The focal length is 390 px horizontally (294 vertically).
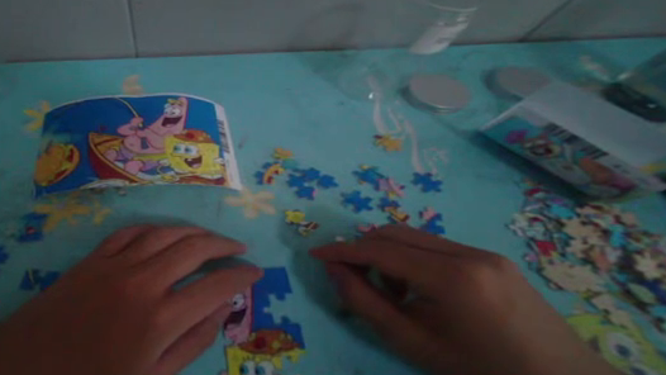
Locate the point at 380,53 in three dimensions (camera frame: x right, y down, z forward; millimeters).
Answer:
(45, -176, 410)

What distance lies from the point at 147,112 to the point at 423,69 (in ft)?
0.902

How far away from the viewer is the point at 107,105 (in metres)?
0.256

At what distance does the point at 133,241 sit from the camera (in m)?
0.210

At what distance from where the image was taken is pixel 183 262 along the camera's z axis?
0.673ft

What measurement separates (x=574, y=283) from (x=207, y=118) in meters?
0.287

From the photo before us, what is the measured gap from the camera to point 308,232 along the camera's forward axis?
288 millimetres

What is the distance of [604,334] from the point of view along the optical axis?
0.328 m

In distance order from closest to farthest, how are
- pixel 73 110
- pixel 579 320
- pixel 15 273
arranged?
pixel 15 273
pixel 73 110
pixel 579 320

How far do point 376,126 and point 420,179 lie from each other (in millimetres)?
66

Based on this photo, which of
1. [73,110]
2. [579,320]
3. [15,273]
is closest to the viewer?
[15,273]

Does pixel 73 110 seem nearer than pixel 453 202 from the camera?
Yes

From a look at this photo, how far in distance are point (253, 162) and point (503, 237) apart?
18.8 centimetres

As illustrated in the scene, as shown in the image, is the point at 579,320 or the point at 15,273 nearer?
the point at 15,273

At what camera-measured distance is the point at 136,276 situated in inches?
7.42

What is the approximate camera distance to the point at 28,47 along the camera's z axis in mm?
251

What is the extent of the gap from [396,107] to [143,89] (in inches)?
8.75

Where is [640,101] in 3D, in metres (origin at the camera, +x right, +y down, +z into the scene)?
(0.261, -0.108, 0.460)

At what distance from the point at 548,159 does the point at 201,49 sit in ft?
0.973

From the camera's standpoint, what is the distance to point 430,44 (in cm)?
29.9

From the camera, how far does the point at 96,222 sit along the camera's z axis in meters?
0.237

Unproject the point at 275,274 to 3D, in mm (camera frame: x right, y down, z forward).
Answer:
(-38, 74, 264)

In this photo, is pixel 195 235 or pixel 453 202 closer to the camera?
pixel 195 235
